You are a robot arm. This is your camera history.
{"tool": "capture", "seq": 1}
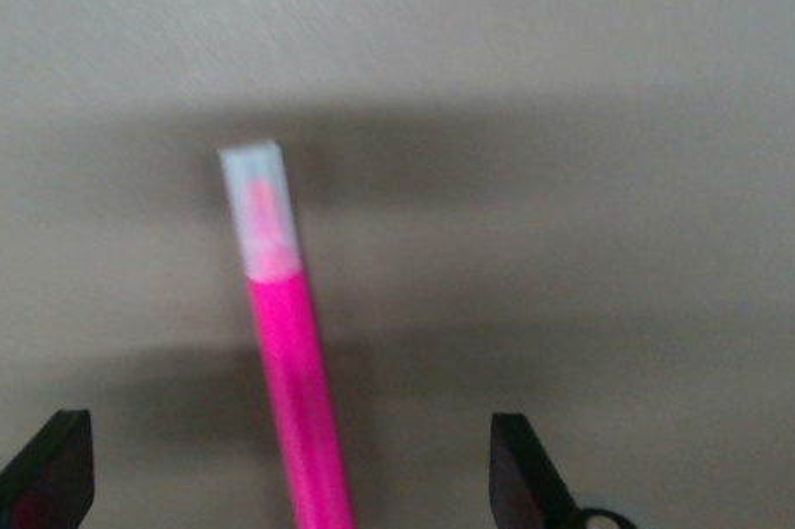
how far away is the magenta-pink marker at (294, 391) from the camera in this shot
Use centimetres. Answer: Roughly 18.8 centimetres from the viewpoint.
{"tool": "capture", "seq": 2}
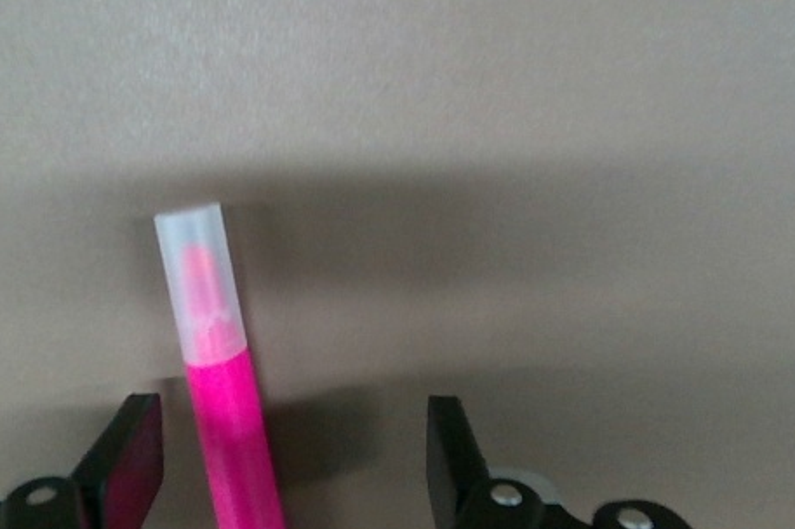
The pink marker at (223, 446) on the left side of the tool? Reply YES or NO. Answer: YES
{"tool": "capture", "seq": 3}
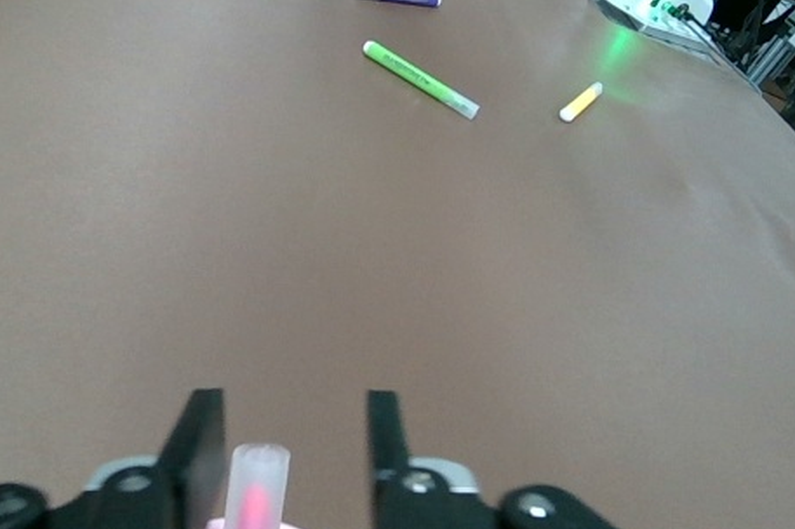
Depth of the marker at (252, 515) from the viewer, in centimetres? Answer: The depth is 14.9 centimetres.
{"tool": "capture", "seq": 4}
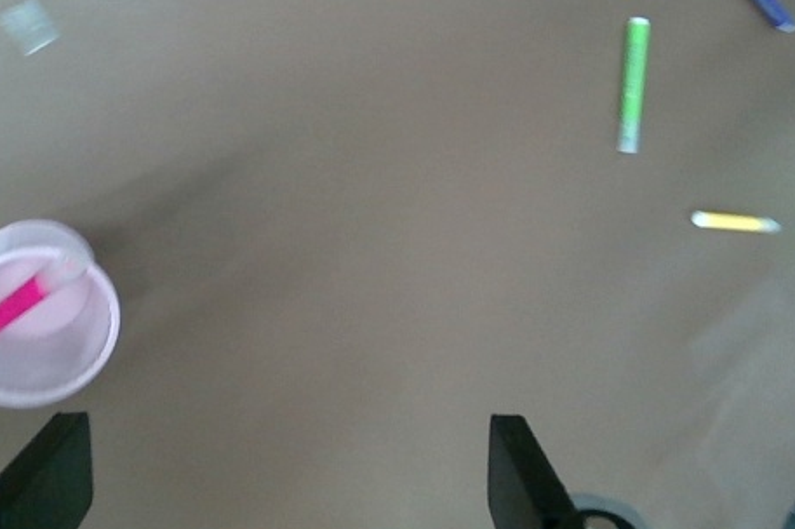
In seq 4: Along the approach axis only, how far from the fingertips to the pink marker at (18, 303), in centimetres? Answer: 24.8 centimetres from the fingertips.
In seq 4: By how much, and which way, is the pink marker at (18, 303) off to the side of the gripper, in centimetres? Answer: Approximately 18.7 centimetres left.
